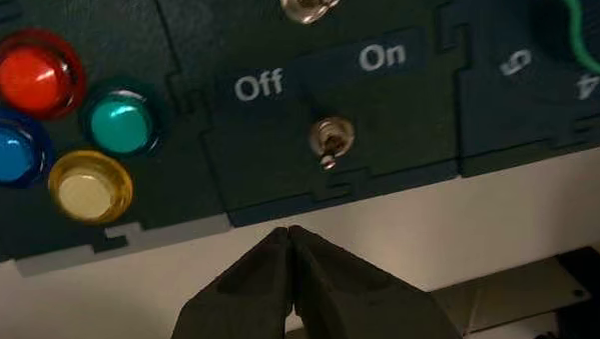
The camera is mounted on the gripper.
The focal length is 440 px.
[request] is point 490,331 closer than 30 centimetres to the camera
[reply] no
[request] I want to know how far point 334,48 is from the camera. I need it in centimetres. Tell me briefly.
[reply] From where the picture was taken, point 334,48 is about 15.8 centimetres away.
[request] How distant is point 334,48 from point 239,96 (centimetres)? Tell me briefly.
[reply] The real-world distance between point 239,96 and point 334,48 is approximately 3.9 centimetres.
